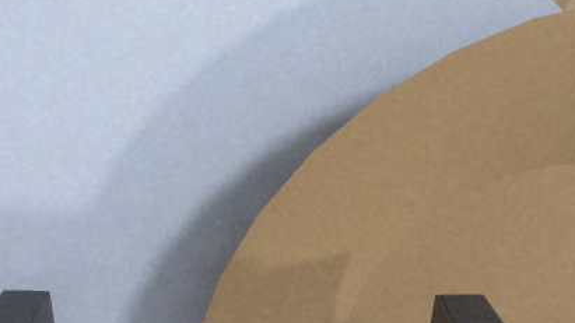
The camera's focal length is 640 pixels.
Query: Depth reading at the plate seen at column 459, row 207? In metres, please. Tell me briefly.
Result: 0.156 meters from the camera.
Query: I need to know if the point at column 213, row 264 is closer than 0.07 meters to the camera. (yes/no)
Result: no
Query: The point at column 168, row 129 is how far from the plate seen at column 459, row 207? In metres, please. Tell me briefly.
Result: The distance is about 0.071 meters.
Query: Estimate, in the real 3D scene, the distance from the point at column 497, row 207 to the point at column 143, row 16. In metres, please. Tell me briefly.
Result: The distance is about 0.093 meters.
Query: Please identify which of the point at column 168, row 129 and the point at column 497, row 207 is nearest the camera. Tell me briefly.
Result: The point at column 168, row 129 is nearer.
